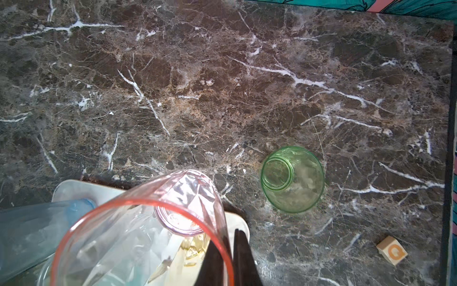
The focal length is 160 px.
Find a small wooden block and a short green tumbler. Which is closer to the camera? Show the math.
Small wooden block: at (389, 247), depth ~ 27.3 cm
Short green tumbler: at (292, 181), depth ~ 30.0 cm
Comparison: 27.3 < 30.0
Answer: small wooden block
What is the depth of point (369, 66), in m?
0.31
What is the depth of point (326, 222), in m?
0.29
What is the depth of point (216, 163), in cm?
31.1
